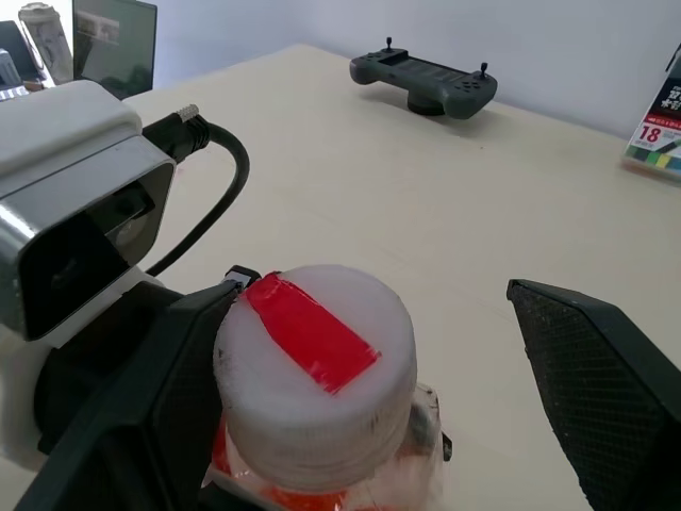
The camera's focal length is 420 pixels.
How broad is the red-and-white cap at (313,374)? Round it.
0.04 meters
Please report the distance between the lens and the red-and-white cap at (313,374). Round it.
0.08 meters
